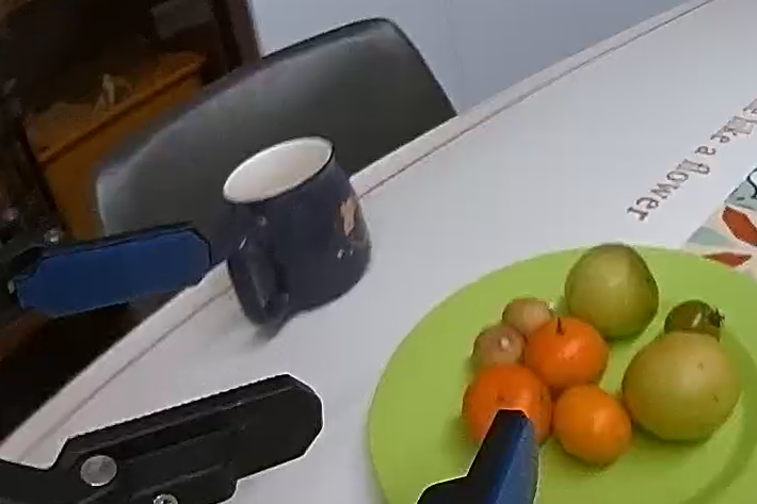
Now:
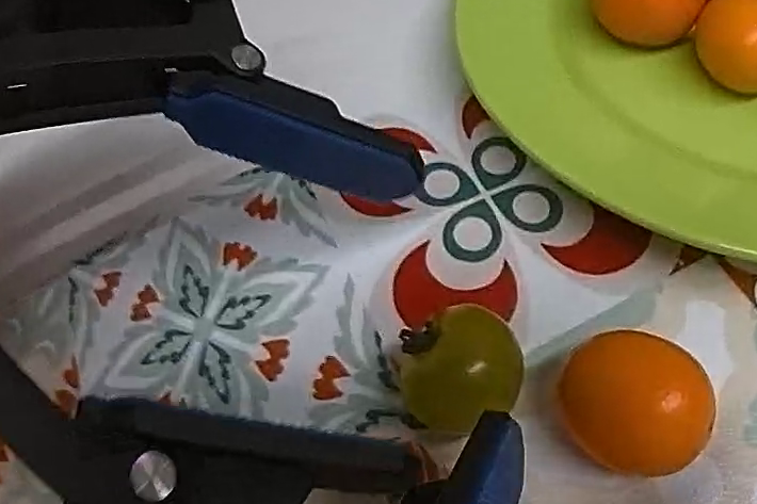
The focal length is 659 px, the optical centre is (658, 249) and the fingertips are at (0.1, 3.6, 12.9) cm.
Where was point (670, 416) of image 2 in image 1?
out of view
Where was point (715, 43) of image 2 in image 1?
[572, 435]
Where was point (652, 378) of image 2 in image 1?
out of view
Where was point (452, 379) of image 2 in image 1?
out of view
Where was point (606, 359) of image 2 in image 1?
out of view
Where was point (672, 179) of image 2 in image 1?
out of view
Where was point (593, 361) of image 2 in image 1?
out of view
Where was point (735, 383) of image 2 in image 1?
out of view
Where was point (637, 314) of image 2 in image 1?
out of view
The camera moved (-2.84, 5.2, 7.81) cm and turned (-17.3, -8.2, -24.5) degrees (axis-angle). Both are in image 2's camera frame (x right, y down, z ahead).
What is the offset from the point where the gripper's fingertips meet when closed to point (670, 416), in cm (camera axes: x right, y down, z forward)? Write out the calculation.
In image 1: out of view, so can't triangulate
Estimated depth ~ 13.2 cm
Right of the camera = (x - centre x) * depth / focal length = (670 - 658) * 13.2 / 659 = 0.2 cm
Down from the camera = (y - centre y) * depth / focal length = (416 - 249) * 13.2 / 659 = 3.3 cm
From the fingertips = (right, down, depth) - fingertips = (0.2, 3.3, 13.2) - (0.1, 3.6, 12.9) = (0.1, -0.3, 0.3) cm
Would closing now pinch that exact spot? yes
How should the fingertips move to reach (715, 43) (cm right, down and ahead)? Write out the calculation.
In image 1: (572, 435)
Lens distortion: too large to triangulate
Estimated depth ~ 20.7 cm
Right of the camera ~ 1.9 cm
Down from the camera ~ -6.7 cm
From the fingertips = (right, down, depth) - fingertips = (1.9, -6.7, 20.7) - (0.1, 3.6, 12.9) = (1.8, -10.3, 7.8) cm
Would closing now pinch that exact spot? no
